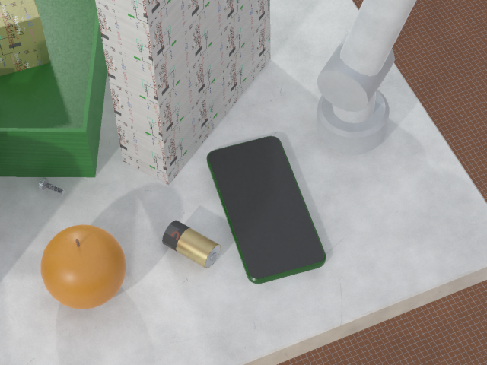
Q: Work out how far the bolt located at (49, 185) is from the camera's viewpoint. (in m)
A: Maybe 1.28 m.
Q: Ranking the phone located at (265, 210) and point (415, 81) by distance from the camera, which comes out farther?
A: Point (415, 81), it's more distant.
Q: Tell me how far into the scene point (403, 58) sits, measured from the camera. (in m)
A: About 2.36 m.
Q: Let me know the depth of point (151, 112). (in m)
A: I'd say 1.20 m.
